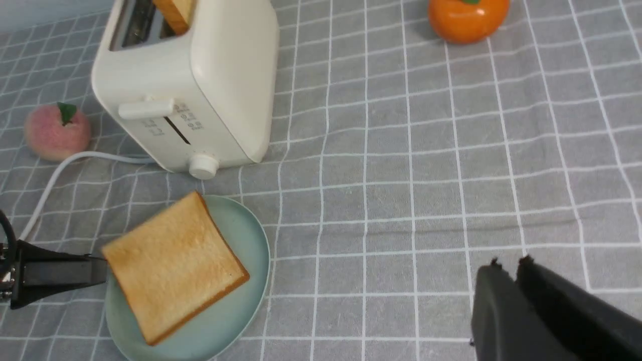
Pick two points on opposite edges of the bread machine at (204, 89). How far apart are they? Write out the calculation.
Physical size ≈ 19.2 cm
Opposite edges: (93, 89), (273, 89)
Apparent size = 273 - 93 = 180 px
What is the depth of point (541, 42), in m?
0.505
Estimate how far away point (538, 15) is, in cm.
52.4
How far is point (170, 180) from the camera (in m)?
0.554
